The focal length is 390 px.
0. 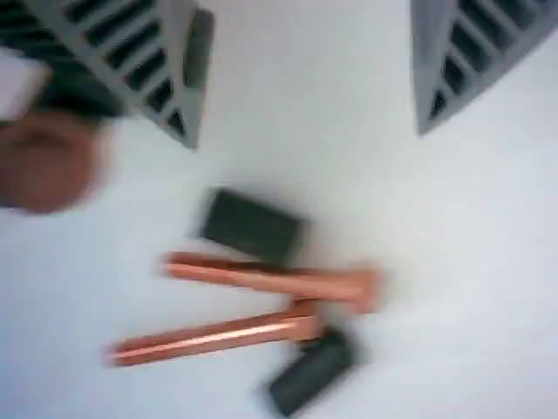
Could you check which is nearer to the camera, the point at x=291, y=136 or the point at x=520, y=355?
point at x=520, y=355
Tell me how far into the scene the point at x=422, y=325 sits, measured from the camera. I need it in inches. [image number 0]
10.1
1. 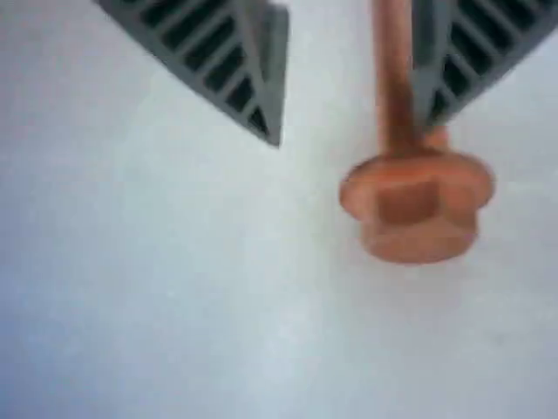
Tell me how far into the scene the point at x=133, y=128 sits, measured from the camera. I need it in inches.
5.5
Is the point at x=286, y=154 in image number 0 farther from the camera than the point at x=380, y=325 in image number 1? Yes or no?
yes
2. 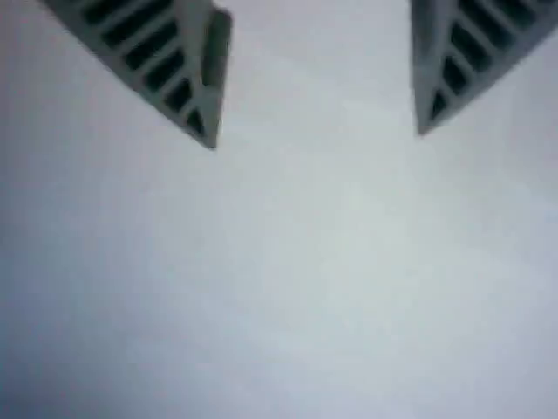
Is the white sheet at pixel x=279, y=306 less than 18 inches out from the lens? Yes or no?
yes
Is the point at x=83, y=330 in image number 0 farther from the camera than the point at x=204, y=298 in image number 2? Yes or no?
yes
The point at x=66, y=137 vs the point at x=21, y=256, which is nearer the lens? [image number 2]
point at x=21, y=256
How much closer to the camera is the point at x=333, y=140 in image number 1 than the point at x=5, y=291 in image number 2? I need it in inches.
1.1
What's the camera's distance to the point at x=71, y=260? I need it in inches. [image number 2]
7.0
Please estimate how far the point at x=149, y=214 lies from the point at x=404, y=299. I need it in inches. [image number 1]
4.2
